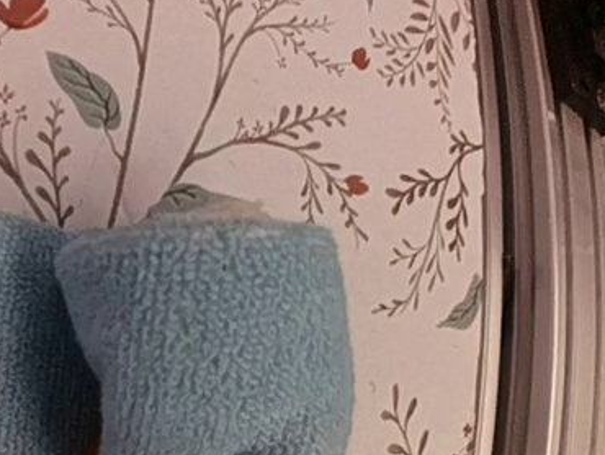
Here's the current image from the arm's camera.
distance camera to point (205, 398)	74 millimeters
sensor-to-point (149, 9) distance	132 millimeters
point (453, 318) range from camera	170 millimeters
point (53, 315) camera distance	90 millimeters
